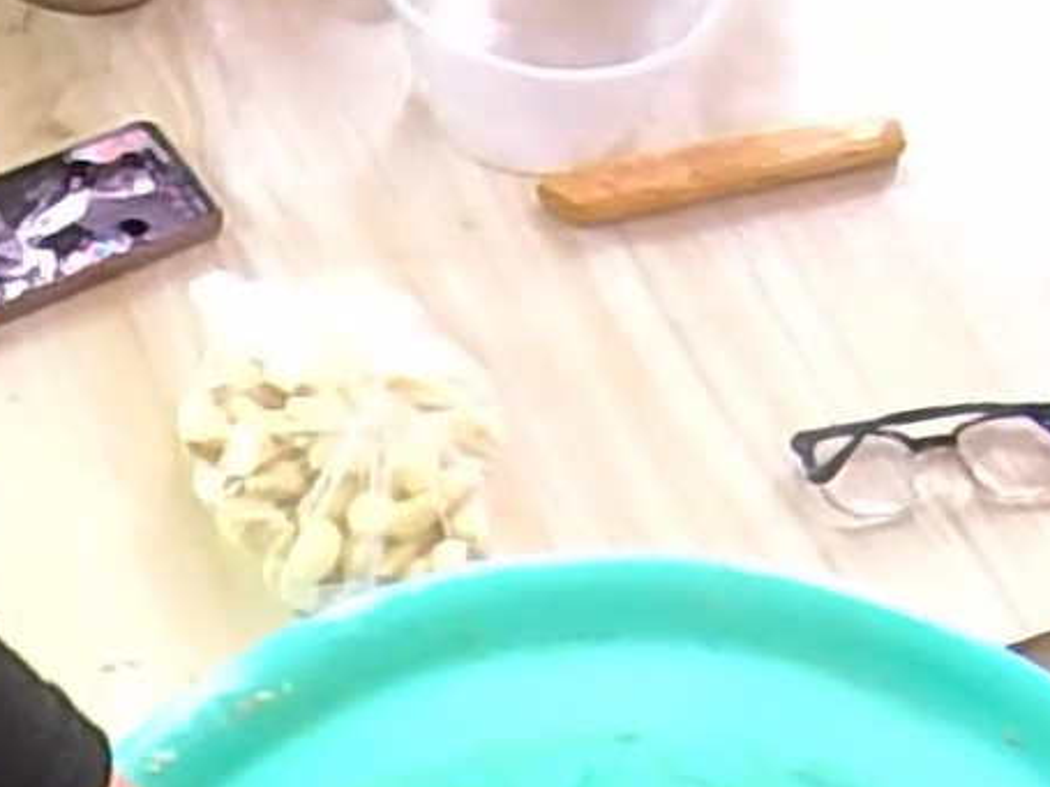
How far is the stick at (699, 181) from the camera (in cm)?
81.6
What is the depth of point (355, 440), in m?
0.66
